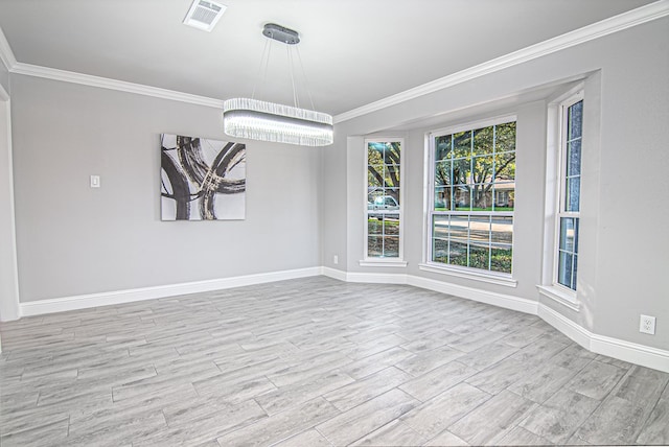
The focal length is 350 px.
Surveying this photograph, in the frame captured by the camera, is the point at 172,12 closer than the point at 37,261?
Yes

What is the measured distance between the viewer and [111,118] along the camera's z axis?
416cm

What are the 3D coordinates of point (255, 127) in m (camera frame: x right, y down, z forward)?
(-0.66, -0.80, 2.93)

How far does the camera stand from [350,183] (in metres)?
5.53

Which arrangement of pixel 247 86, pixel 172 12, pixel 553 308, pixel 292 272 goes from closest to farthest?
pixel 172 12 → pixel 553 308 → pixel 247 86 → pixel 292 272

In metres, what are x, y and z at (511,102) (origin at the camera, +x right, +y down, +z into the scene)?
(1.92, -1.31, 3.78)

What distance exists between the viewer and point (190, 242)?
4746mm

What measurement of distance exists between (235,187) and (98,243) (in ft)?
5.93

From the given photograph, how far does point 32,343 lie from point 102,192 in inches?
69.8

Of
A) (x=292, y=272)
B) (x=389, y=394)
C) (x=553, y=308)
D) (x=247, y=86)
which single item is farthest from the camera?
(x=292, y=272)

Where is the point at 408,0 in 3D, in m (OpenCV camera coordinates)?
(0.53, -1.60, 2.50)

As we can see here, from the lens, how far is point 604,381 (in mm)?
2412

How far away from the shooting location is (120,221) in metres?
4.25

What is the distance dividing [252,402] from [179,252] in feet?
9.99

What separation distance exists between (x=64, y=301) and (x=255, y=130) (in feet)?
10.1

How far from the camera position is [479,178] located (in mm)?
4480

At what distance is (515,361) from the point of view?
2.71 meters

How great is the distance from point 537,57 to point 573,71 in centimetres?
36

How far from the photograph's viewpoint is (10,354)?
2830mm

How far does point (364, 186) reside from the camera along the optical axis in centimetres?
551

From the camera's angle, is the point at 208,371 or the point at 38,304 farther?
the point at 38,304

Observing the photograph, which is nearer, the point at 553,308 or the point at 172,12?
the point at 172,12

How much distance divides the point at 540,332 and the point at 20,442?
153 inches
